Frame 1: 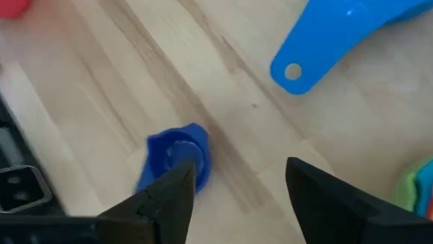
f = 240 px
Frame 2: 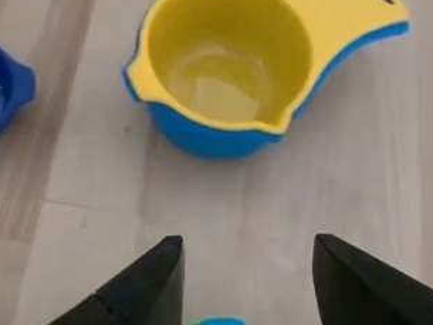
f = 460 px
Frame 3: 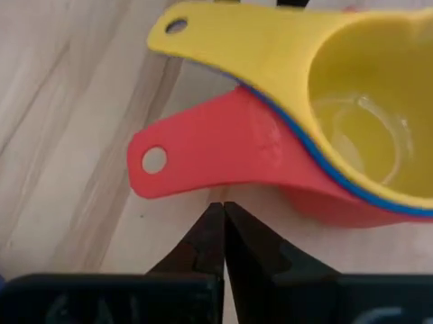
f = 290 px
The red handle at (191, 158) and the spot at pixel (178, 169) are 0.6cm apart.
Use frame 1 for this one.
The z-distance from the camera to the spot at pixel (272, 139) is 18.2cm.
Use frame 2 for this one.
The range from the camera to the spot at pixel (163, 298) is 7.7cm.
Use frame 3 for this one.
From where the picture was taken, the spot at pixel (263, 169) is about 9.7cm away.
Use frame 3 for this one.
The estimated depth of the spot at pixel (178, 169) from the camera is 10.3cm.
